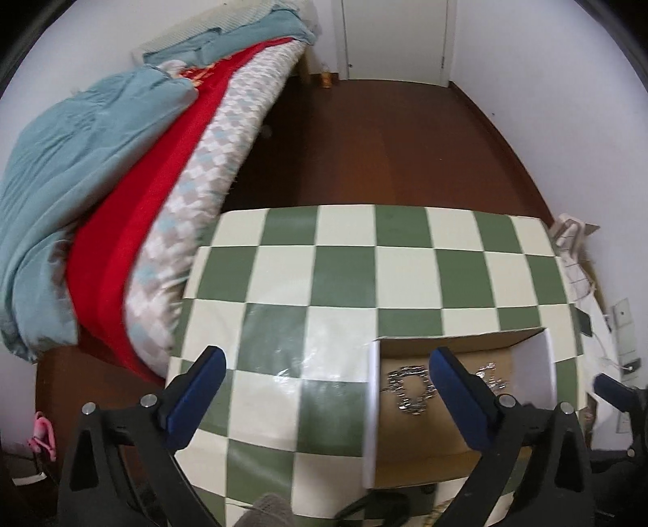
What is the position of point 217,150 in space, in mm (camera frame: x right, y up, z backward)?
(-230, 263, -441)

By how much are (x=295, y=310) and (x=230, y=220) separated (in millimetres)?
177

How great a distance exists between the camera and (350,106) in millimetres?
1318

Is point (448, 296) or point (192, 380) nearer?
point (192, 380)

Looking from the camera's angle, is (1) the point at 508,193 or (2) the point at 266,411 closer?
(2) the point at 266,411

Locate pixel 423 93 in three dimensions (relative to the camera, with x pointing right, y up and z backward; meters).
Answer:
(0.739, 1.380, -1.410)

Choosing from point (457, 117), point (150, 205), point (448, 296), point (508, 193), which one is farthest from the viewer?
point (457, 117)

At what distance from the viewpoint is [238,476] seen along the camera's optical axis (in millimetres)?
187

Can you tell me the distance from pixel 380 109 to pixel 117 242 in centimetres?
154.7

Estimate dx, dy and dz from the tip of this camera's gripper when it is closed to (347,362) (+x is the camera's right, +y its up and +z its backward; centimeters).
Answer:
(2.2, -5.4, -11.0)

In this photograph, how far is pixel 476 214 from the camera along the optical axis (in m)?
0.310

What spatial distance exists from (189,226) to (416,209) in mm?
352

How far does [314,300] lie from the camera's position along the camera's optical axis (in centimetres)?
27.5

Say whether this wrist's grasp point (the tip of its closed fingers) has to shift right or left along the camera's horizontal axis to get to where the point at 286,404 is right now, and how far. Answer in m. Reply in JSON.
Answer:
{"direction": "left", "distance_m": 0.039}

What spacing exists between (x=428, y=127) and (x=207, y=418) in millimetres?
1556

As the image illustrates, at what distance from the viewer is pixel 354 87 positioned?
1488 millimetres

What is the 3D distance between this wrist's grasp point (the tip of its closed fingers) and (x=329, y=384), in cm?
12.6

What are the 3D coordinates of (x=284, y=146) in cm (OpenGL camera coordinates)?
(-21.5, 65.4, -113.8)

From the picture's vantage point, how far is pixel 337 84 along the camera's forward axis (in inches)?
60.58

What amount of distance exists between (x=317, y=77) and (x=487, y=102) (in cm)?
130.6

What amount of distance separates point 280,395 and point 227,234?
0.746 feet

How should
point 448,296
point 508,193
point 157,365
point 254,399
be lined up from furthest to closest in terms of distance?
point 508,193, point 157,365, point 448,296, point 254,399

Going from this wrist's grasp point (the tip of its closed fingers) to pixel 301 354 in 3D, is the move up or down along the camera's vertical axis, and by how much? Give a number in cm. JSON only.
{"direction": "down", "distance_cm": 4.7}

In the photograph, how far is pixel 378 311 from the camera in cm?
26.2

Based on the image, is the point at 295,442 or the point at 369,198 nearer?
the point at 295,442

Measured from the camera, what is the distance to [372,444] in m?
0.144

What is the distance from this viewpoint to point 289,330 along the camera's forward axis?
0.857 ft
